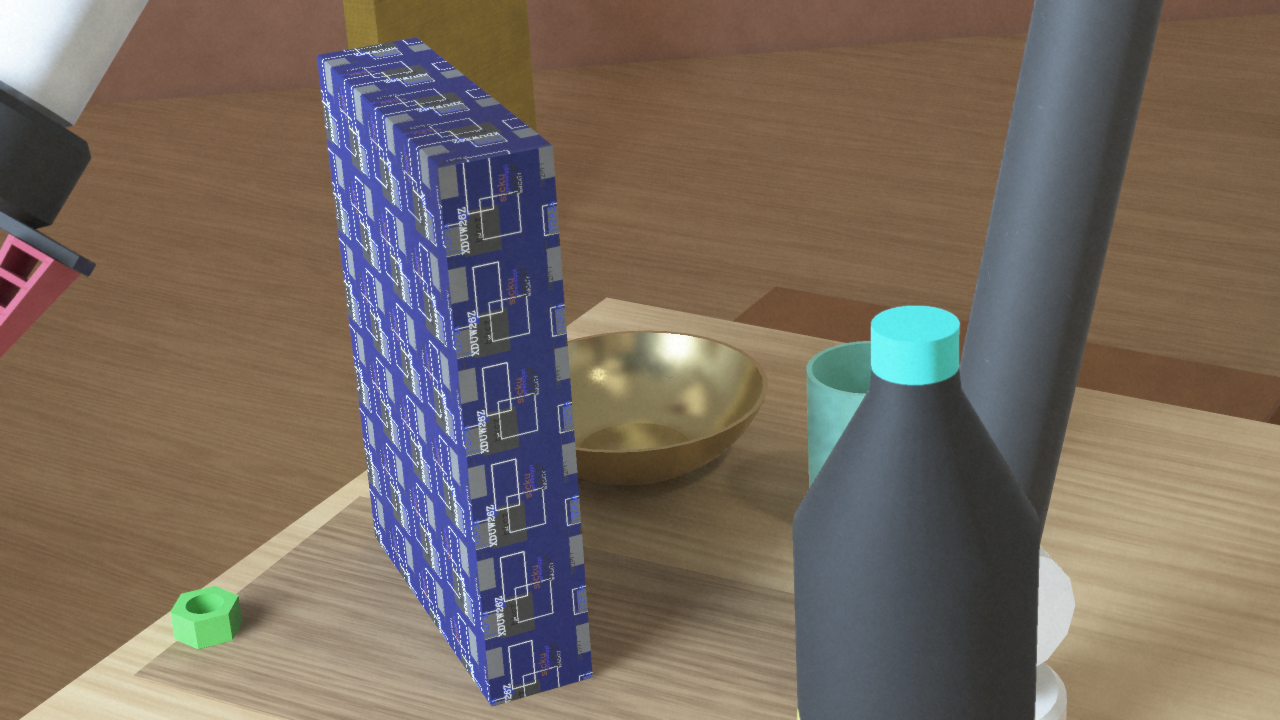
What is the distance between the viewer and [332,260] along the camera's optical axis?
3763 mm

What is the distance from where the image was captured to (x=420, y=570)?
1189 millimetres

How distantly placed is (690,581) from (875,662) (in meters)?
0.442

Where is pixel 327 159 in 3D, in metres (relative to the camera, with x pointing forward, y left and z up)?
(4.219, 0.593, 0.381)

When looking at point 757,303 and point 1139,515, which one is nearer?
point 1139,515

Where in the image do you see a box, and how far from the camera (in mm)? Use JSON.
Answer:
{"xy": [461, 359], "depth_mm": 1031}

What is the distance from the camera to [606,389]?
1398mm

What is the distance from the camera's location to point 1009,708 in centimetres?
79.0

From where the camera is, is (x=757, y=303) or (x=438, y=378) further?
(x=757, y=303)

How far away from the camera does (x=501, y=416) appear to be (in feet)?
3.448

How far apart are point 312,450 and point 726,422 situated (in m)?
1.853

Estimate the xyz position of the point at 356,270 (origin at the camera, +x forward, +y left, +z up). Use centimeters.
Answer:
(117.3, 15.0, 4.7)

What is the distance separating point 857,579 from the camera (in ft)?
2.501

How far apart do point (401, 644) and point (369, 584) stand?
6.7 cm

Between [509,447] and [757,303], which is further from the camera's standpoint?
[757,303]

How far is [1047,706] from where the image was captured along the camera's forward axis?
1.030 m

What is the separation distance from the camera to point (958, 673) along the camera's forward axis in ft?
2.532

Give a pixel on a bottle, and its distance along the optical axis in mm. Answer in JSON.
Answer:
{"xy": [916, 550], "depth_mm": 756}

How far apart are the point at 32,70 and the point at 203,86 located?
3.869 meters
